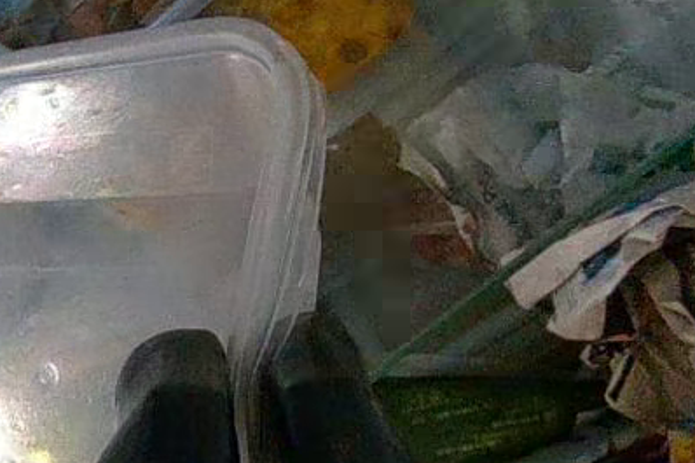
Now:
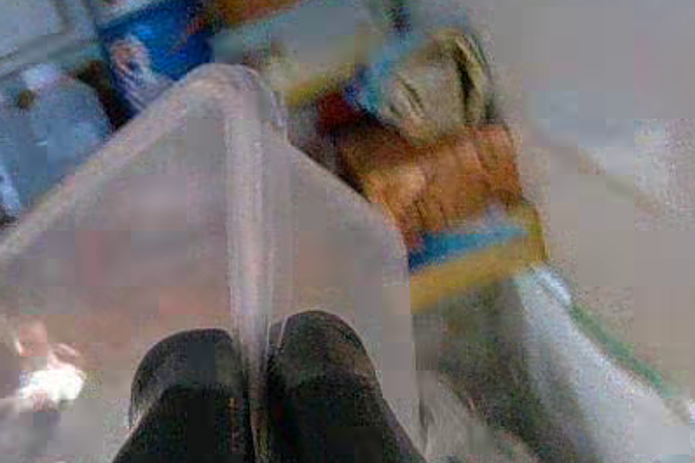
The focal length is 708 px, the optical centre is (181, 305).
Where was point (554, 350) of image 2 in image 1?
out of view
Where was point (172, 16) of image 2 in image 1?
out of view
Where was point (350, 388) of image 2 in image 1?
on the gripper
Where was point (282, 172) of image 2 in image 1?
moved
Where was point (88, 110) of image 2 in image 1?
out of view
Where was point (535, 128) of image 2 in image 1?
out of view
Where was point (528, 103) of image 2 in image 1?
out of view
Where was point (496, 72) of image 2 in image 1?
out of view
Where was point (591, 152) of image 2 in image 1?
out of view
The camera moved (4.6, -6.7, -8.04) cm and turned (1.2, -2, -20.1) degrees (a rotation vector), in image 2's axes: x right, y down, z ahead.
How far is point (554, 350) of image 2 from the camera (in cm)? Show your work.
In image 1: out of view, so can't triangulate
Estimated depth: about 29.4 cm
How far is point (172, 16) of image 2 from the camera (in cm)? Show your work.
In image 1: out of view, so can't triangulate
Estimated depth: about 38.1 cm
